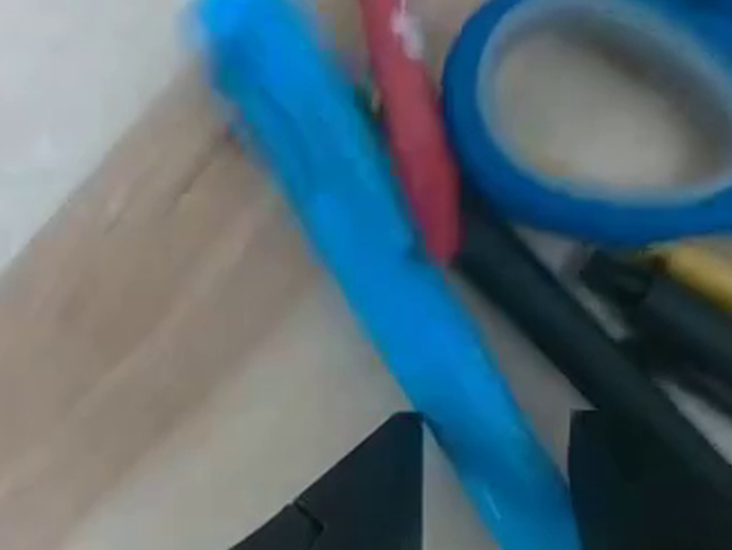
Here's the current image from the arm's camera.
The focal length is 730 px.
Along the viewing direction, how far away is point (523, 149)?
0.116 m.
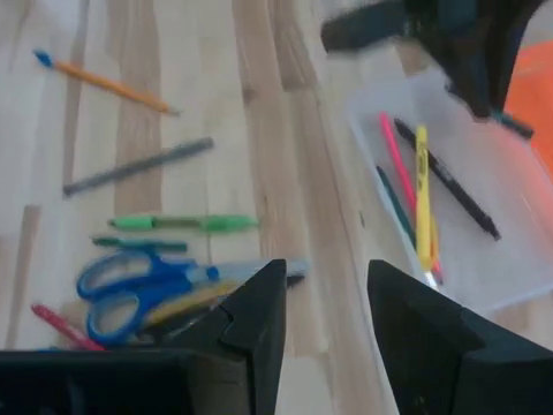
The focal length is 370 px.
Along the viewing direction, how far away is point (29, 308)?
0.326 m.
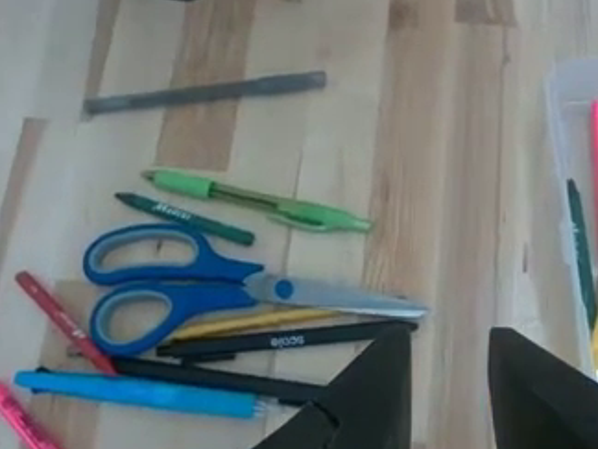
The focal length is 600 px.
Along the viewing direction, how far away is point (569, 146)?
0.345 m.
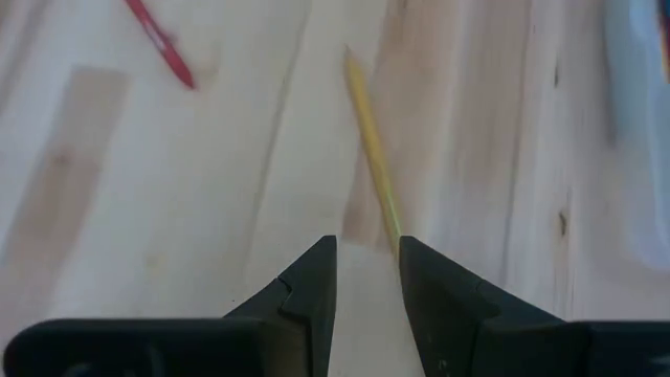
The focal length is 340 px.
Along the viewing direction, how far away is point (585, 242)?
0.156 m.
